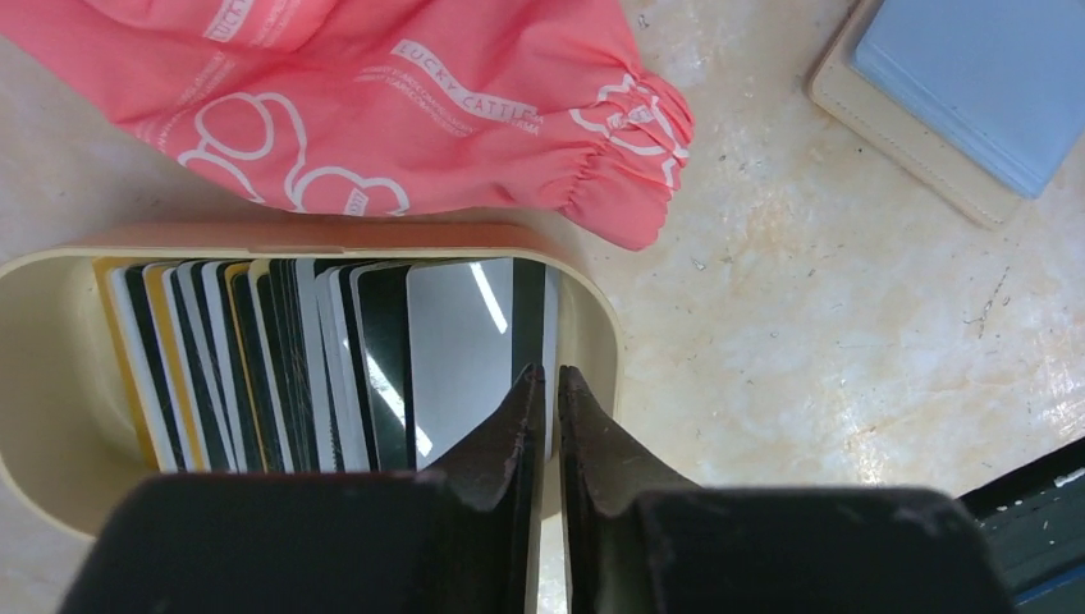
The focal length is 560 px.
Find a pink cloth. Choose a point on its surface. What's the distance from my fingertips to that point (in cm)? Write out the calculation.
Where the fingertips would meet: at (551, 379), depth ≈ 14.9 cm
Pink cloth: at (352, 108), depth ≈ 13.0 cm
Forward = object depth - fingertip depth = 13.0 - 14.9 = -1.9 cm
Right of the fingertips ≈ -4.7 cm
Down from the fingertips ≈ -6.6 cm
Total distance = √(forward² + right² + down²) = √((-1.9)² + (-4.7)² + (-6.6)²) = 8.3 cm
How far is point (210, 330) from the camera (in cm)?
16.5
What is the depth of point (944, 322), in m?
0.23
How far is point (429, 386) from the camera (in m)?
0.18
